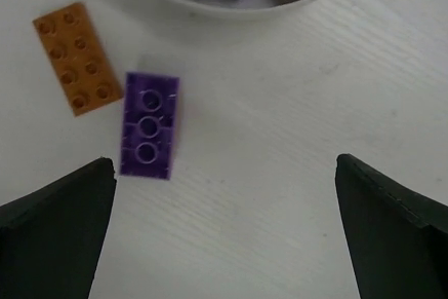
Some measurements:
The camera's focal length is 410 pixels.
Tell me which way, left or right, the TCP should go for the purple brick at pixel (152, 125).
Left, no doubt.
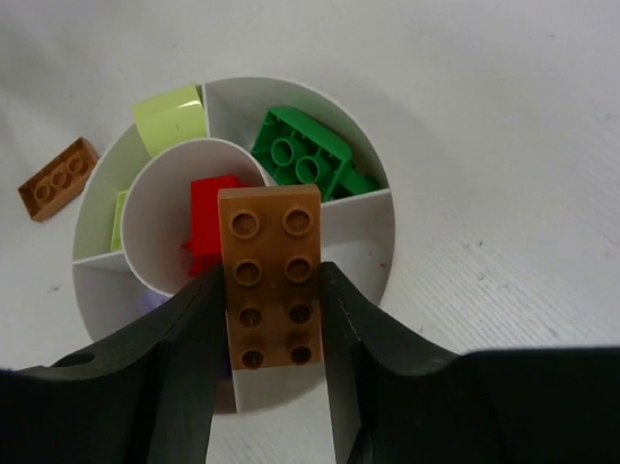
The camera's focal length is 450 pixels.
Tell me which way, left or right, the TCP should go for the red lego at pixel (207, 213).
Left, no doubt.
